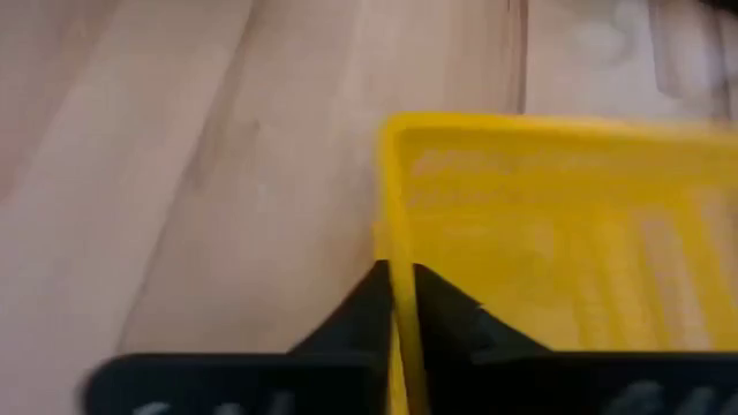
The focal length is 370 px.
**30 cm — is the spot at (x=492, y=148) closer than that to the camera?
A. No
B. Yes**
B

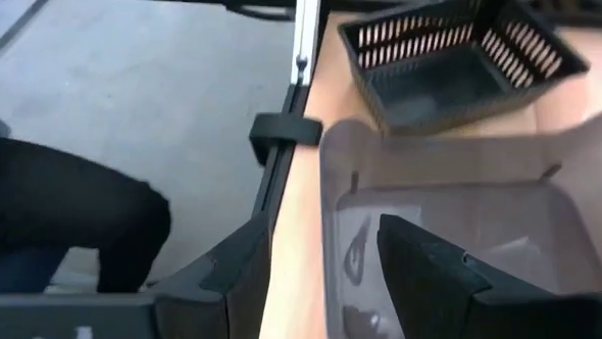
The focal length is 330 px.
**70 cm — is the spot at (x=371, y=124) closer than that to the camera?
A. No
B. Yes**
B

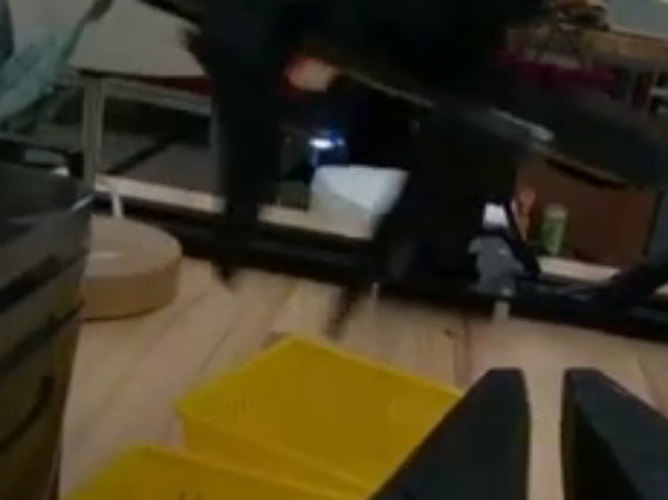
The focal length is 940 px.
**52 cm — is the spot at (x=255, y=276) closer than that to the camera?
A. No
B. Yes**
A

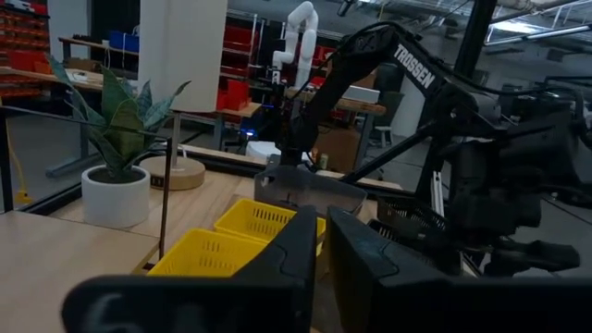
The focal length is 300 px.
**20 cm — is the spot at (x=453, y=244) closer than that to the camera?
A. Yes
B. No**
B

